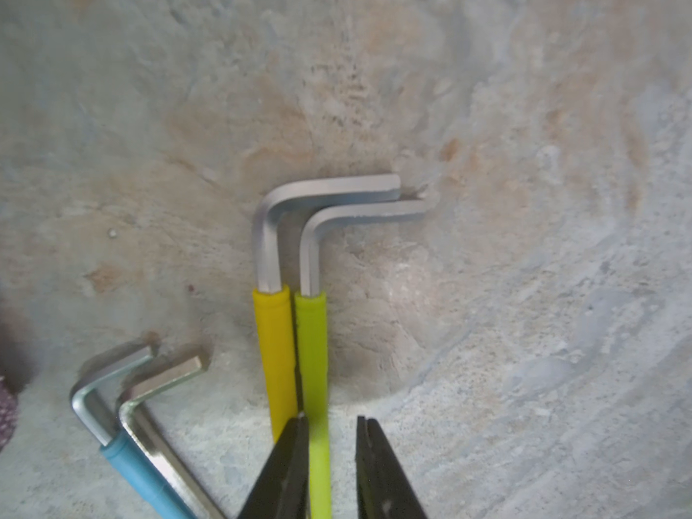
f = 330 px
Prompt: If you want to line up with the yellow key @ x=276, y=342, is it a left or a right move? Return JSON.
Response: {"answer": "left"}

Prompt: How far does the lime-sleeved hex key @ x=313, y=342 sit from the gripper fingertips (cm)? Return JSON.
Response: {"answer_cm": 2.7}

